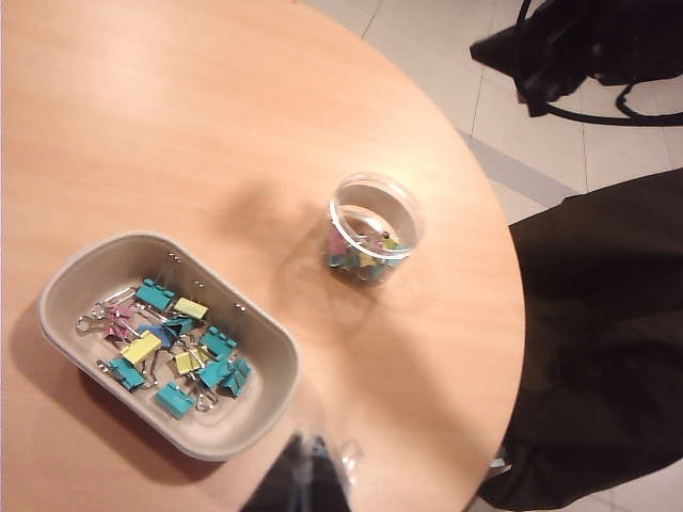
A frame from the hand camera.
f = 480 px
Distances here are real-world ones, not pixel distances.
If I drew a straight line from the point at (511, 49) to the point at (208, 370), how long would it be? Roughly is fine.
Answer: ~32 centimetres
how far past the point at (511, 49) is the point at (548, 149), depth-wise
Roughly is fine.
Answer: Looks like 176 centimetres.
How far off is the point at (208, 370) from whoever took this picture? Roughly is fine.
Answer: Estimated at 38 centimetres.
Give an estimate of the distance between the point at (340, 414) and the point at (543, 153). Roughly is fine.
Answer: 194 centimetres or so.
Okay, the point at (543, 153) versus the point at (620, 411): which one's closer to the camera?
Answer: Should be the point at (620, 411).
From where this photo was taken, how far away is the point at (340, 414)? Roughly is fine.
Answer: Estimated at 42 centimetres.
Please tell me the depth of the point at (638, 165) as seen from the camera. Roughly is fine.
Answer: That's 232 centimetres.
